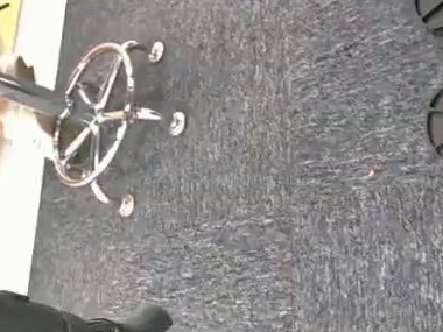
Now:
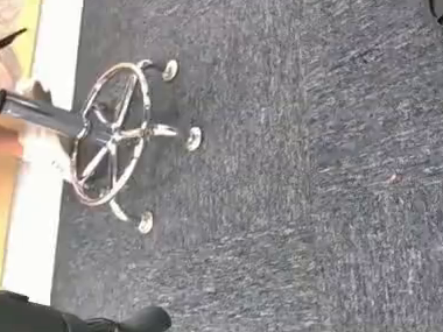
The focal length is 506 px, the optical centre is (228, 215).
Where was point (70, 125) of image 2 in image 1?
[52, 105]
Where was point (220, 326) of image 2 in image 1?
[197, 312]
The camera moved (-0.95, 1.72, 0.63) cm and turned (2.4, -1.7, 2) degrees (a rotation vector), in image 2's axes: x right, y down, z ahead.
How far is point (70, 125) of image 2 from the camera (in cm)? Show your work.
In image 1: (52, 105)
Lens distortion: small
Corrected for the turn = (52, 105) rotated by (-2.4, 1.7, -2) degrees = (67, 134)
Shift in y = 134 − 125 = 9 px, too small to triangulate
Depth by eye ≈ 117.3 cm
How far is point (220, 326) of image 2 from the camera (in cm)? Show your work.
In image 1: (197, 312)
Lens distortion: small
Corrected for the turn = (197, 312) rotated by (-2.4, 1.7, -2) degrees = (216, 335)
Shift in y = 335 − 326 = 9 px, too small to triangulate
Depth by eye ≈ 95.5 cm
